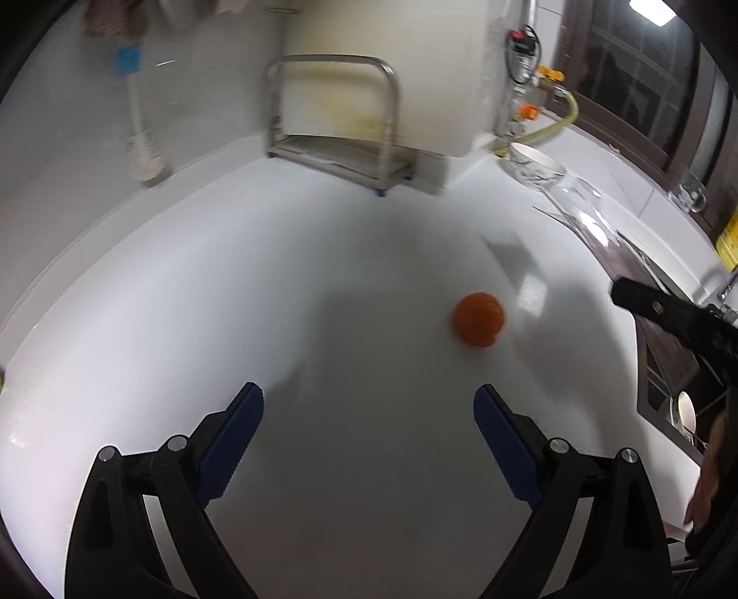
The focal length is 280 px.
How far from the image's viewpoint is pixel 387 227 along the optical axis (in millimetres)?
283

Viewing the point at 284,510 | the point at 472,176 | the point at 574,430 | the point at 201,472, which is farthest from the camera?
the point at 472,176

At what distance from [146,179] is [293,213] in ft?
0.66

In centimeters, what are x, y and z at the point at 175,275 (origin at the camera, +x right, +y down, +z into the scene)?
(-18.1, -3.1, 21.8)

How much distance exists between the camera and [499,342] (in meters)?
0.21

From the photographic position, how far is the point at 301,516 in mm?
122

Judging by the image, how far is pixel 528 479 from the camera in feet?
0.20

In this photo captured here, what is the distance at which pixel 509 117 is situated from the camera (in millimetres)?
414

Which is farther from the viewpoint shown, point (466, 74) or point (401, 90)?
point (401, 90)

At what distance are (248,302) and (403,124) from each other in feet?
0.77

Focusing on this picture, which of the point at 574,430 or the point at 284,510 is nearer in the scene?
the point at 284,510

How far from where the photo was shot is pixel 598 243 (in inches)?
5.65

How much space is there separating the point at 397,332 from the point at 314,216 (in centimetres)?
16.1

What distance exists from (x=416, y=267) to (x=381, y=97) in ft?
0.62

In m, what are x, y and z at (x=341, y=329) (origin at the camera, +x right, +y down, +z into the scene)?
(-0.020, 0.015, 0.202)

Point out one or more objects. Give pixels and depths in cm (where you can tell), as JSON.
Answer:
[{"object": "small round orange cap", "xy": [478, 319], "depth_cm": 19.2}, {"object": "bristly brush", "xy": [139, 133]}, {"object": "table", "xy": [194, 295], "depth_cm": 20.7}, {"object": "metal rack", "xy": [338, 154], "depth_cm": 33.8}]

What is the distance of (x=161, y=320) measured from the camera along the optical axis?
0.616 ft

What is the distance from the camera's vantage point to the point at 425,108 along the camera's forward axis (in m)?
0.23
